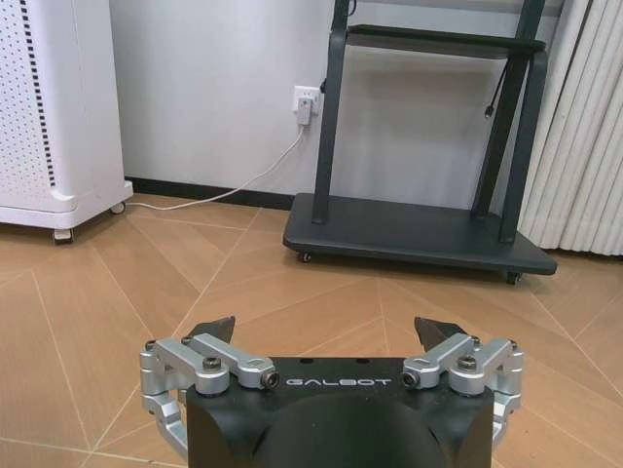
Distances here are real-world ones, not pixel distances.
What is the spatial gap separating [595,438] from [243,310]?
2.050 feet

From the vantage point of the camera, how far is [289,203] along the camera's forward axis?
1.397 metres

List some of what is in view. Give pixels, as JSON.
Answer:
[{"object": "cable", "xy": [244, 185]}]

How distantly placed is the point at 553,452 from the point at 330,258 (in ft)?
2.110

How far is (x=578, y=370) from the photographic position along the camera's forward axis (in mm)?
710

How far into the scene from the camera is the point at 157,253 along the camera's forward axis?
1000mm

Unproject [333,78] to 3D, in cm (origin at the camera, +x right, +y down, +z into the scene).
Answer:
(7.0, -40.6, 97.5)

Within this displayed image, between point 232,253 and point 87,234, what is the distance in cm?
42.2

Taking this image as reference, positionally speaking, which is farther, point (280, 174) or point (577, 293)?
point (280, 174)

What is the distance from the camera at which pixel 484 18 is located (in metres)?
1.134

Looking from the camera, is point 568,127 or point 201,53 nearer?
point 568,127

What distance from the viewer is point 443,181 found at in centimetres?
132.1

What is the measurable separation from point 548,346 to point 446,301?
8.65 inches

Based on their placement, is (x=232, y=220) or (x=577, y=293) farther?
(x=232, y=220)

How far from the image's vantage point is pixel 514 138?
1.200 meters

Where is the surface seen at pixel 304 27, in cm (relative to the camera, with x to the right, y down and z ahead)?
(-0.6, -65.7, 119.2)

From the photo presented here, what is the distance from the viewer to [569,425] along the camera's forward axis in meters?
0.584

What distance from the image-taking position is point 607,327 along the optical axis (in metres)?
0.863
